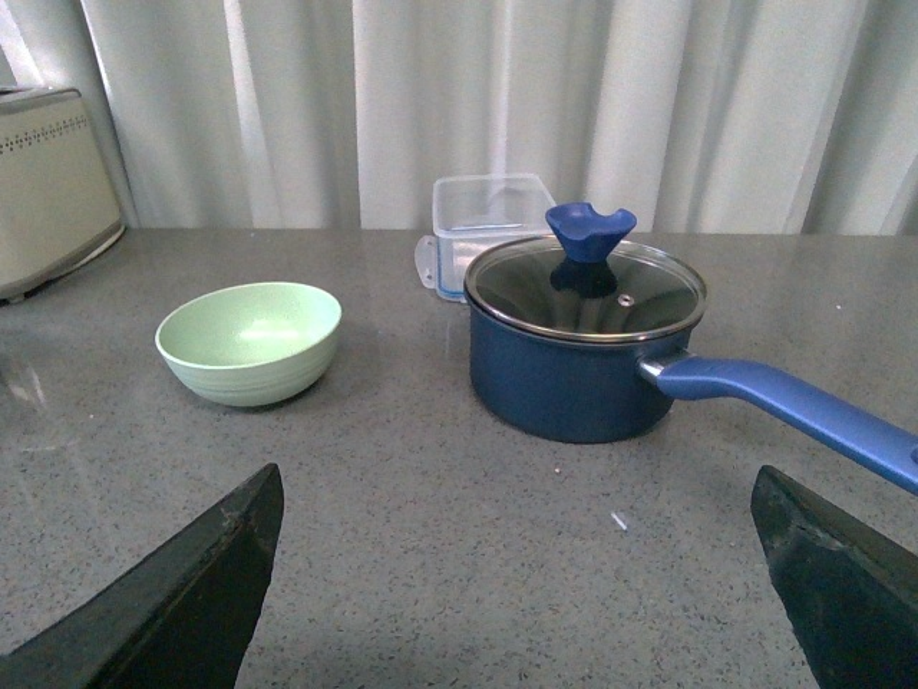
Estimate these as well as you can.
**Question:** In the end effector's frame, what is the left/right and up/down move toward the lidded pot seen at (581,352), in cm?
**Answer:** Right: 6.6 cm, down: 10.6 cm

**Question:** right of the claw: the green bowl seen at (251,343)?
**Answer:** No

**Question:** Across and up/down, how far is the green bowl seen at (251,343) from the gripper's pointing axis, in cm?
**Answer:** Left: 18.7 cm, down: 16.8 cm

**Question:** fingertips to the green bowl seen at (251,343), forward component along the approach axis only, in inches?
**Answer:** Around 13.7 in

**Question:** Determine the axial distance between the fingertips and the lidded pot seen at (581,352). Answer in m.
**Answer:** Around 0.227 m

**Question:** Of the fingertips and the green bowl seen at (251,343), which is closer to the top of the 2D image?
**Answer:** The green bowl seen at (251,343)

